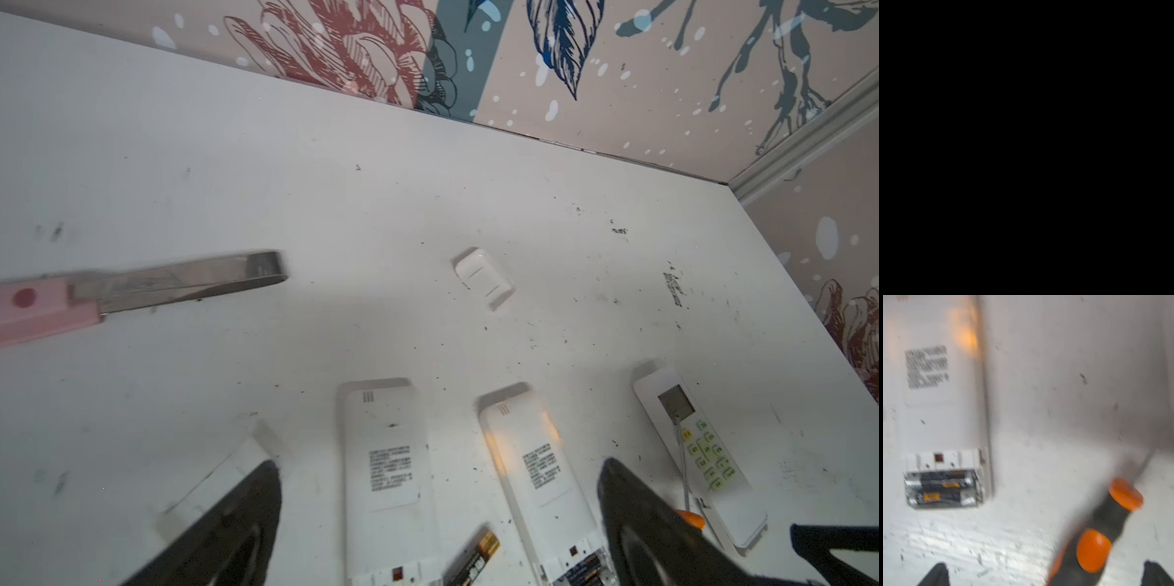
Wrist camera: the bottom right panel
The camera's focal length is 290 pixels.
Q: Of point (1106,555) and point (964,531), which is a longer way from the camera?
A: point (964,531)
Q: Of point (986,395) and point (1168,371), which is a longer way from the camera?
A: point (986,395)
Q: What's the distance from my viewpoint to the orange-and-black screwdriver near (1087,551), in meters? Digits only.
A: 0.159
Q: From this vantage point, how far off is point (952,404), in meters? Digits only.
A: 0.169
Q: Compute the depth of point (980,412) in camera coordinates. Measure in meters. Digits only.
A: 0.175
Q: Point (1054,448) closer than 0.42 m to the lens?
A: yes
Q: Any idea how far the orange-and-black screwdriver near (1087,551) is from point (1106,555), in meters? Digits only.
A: 0.011
